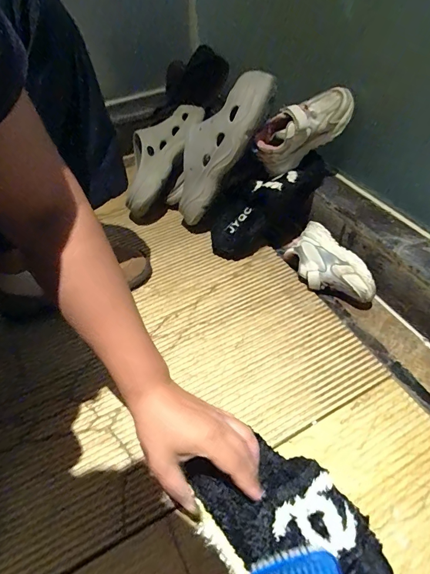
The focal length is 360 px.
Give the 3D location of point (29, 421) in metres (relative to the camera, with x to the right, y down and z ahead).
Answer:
(-0.254, 0.184, 0.496)

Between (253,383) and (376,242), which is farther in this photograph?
(376,242)

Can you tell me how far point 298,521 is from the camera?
343mm

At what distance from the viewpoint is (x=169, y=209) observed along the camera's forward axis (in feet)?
2.519

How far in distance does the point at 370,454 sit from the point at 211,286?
13.68 inches

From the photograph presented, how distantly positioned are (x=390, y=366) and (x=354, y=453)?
6.24 inches

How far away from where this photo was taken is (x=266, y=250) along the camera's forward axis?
0.684 m

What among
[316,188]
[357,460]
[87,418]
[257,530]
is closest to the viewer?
[257,530]

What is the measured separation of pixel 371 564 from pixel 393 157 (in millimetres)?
555

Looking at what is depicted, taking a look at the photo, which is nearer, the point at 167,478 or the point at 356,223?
the point at 167,478

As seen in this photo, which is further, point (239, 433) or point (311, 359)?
point (311, 359)

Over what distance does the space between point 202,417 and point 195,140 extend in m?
0.461

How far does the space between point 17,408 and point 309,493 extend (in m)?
0.397

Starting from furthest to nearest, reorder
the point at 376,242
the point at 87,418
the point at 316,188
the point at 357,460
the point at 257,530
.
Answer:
the point at 316,188
the point at 376,242
the point at 87,418
the point at 357,460
the point at 257,530

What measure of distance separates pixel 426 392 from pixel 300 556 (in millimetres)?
311

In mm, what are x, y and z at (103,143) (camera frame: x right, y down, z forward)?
(-145, -186, 470)

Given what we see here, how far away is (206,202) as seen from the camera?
658 millimetres

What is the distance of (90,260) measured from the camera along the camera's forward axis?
365 millimetres

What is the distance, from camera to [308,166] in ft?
2.103

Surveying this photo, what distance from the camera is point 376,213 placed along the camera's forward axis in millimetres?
603

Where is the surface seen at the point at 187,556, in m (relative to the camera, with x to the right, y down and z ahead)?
(-0.030, 0.288, 0.389)

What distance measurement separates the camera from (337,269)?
595 millimetres

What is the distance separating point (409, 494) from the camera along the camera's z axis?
42.4cm
